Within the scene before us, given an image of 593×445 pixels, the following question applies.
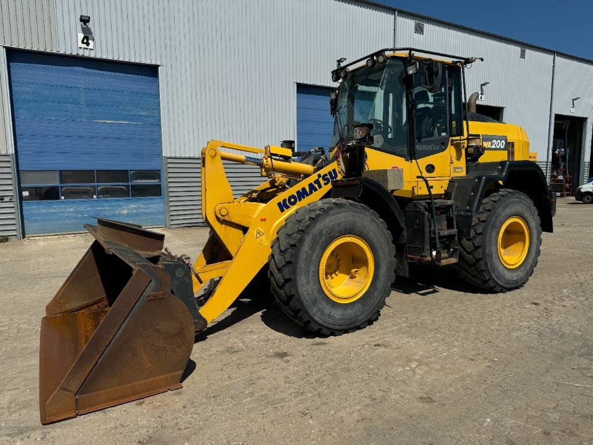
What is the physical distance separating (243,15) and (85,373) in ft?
40.9

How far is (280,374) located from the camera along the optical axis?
10.8 feet

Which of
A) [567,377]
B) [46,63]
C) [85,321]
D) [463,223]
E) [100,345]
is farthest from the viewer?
[46,63]

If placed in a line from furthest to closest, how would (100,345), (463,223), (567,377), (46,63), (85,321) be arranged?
1. (46,63)
2. (463,223)
3. (85,321)
4. (567,377)
5. (100,345)

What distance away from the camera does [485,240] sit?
5102 mm

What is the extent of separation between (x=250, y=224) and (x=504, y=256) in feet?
12.1

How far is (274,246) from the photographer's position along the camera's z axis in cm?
376

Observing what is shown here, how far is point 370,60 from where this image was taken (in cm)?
489

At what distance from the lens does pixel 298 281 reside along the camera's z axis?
365cm

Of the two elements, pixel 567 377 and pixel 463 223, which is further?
pixel 463 223

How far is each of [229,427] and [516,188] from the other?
5.59 meters

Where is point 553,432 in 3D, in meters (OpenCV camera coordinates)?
(1.58, 1.29, 2.54)

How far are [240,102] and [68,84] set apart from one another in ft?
15.4

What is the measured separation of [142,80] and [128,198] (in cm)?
335

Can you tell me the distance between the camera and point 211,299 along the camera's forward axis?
3656 millimetres

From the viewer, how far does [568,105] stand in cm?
2275

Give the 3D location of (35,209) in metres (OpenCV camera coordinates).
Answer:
(-6.71, -0.33, 10.62)

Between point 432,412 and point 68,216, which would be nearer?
point 432,412

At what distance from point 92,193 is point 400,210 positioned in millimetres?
9438

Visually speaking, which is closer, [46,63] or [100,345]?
[100,345]

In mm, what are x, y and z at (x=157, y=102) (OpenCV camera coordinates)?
(-3982, -3433, 11875)

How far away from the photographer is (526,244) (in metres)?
5.68

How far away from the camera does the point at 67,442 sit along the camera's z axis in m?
2.49
